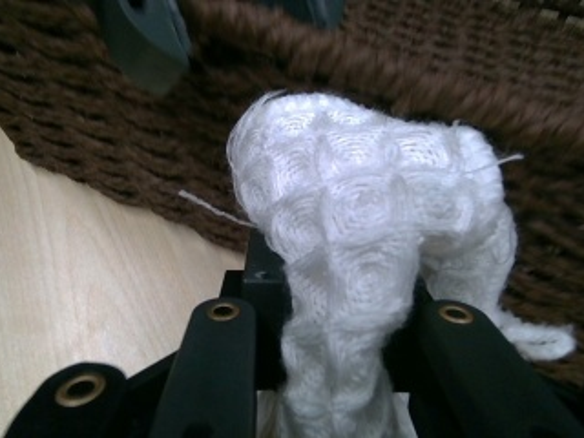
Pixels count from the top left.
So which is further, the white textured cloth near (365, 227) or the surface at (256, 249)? surface at (256, 249)
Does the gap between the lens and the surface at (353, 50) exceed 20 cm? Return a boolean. false
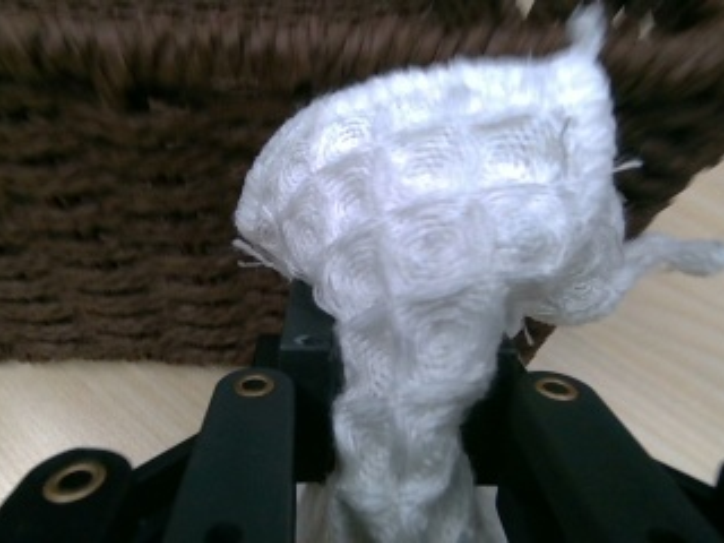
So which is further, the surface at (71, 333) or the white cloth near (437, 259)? surface at (71, 333)
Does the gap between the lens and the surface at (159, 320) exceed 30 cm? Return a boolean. false
